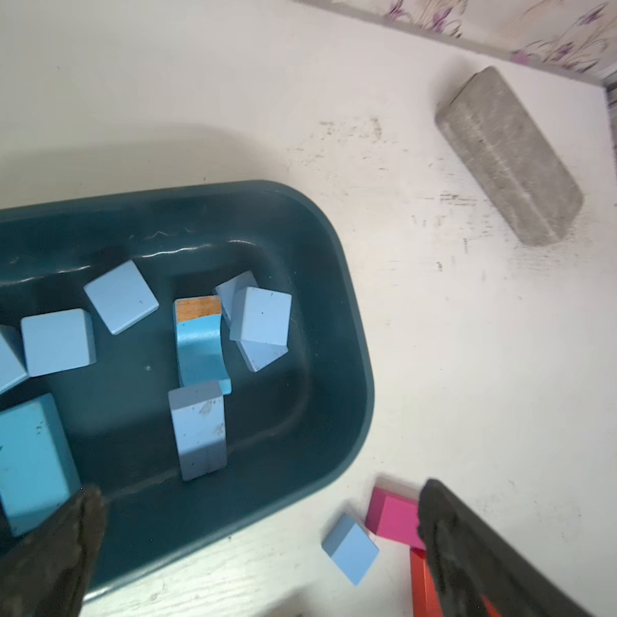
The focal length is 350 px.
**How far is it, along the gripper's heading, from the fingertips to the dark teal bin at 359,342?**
4.5 in

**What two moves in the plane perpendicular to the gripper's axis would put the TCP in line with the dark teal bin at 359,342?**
right by 2.3 in; down by 1.0 in

